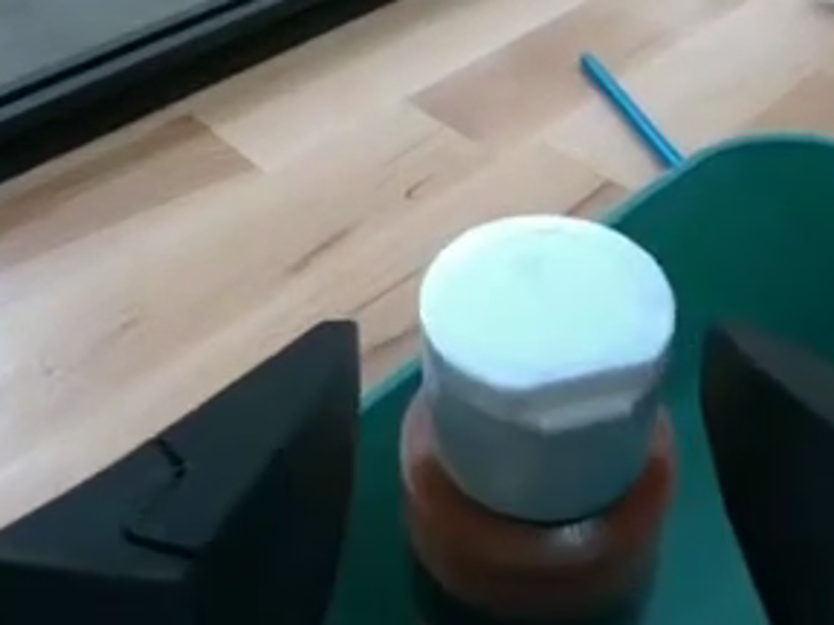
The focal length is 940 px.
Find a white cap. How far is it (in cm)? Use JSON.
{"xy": [537, 397], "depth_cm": 9.0}
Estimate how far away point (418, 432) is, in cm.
10.6
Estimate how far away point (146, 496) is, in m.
0.065
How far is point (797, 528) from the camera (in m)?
0.084
